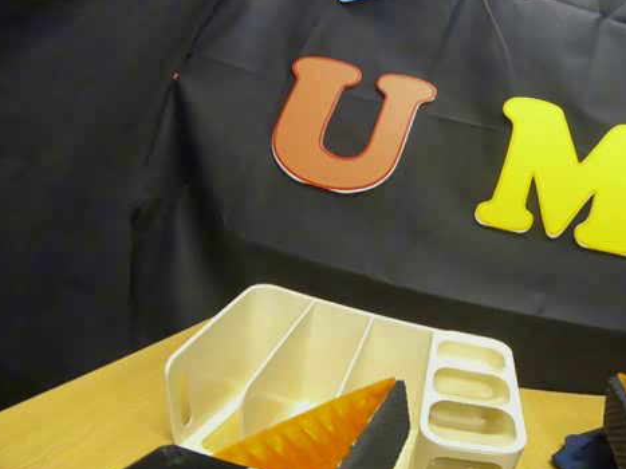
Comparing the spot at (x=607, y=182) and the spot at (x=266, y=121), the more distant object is the spot at (x=266, y=121).
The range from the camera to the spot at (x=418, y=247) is 73.4cm.
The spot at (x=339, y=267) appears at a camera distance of 77.0cm.
